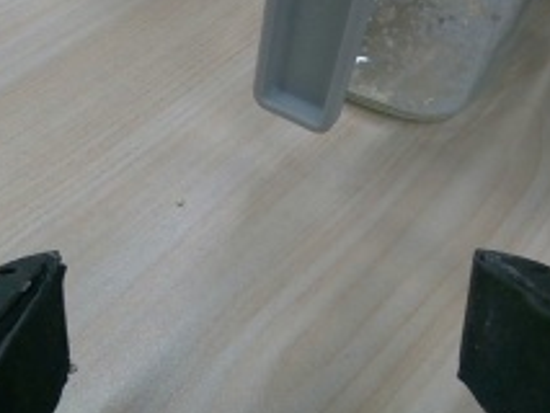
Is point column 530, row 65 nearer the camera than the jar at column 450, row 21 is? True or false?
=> False
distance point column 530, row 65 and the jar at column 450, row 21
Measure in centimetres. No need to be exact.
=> 6 centimetres
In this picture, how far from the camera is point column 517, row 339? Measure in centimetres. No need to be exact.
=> 8 centimetres
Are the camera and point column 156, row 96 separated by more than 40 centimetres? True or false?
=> False
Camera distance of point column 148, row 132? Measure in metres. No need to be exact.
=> 0.17 metres
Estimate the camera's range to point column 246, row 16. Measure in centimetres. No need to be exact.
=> 21 centimetres
